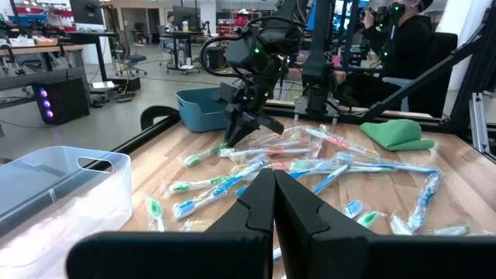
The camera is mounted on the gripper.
Question: How far ahead of the fingertips is the toothbrush seen at 324,183, measured along the gripper's pointing direction? Don't use digits.
Answer: Twenty-seven centimetres

Question: Is the toothbrush seen at 324,183 to the gripper's left or to its right?
Answer: Right

